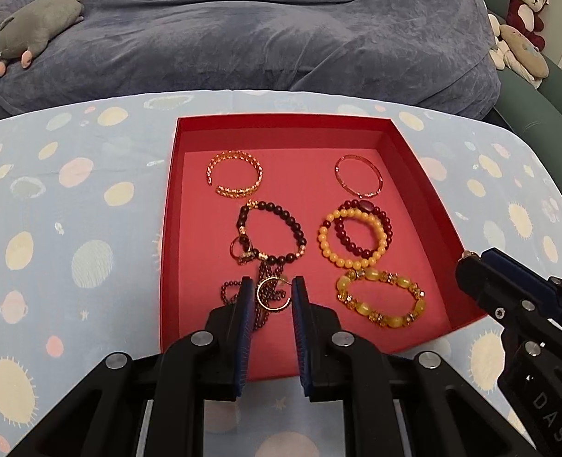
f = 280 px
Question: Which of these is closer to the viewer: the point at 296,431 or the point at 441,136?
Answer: the point at 296,431

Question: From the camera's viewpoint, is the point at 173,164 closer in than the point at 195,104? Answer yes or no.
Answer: yes

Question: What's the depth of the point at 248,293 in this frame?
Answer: about 10.8 cm

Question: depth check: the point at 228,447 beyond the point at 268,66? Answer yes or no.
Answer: no

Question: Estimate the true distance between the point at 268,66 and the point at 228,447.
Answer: about 81.3 cm

